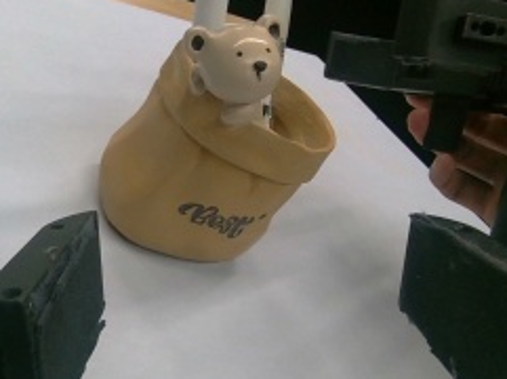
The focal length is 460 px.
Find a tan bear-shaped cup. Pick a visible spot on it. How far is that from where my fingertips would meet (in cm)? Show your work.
Where the fingertips would meet: at (247, 262), depth: about 11.2 cm
Tan bear-shaped cup: at (205, 167), depth: about 17.2 cm
Forward = object depth - fingertip depth = 17.2 - 11.2 = 6.0 cm
Right of the fingertips: about -1.0 cm
Down from the fingertips: about -3.2 cm
Straight-line distance = sqrt(forward^2 + right^2 + down^2) = sqrt(6.0^2 + (-1.0)^2 + (-3.2)^2) = 6.9 cm
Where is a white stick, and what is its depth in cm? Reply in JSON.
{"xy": [207, 15], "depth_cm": 17.8}
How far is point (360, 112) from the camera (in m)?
0.56
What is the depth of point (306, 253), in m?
0.28
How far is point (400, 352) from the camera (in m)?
0.26
